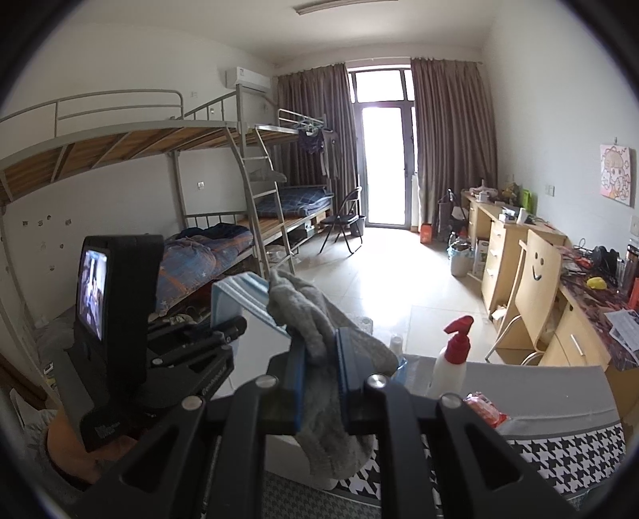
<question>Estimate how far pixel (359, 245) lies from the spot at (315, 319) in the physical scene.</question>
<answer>About 3.04 m.</answer>
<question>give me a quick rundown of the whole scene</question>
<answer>It's a dorm-style room with metal bunk beds along the left and wooden desks along the right wall. A bright glass door with brown curtains on either side is at the far end. Up close there are black gripper parts, a grey cloth, a bottle with a red spray top and a device with a lit screen on the left.</answer>
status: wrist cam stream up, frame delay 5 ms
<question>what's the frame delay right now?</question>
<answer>5 ms</answer>
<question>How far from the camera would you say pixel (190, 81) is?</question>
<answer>About 1.87 m.</answer>
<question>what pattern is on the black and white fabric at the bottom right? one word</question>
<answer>Houndstooth</answer>
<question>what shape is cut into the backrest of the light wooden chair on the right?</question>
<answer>a smiley face</answer>
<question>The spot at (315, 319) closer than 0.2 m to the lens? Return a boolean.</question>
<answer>True</answer>
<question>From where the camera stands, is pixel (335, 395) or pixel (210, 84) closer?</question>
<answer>Pixel (335, 395).</answer>
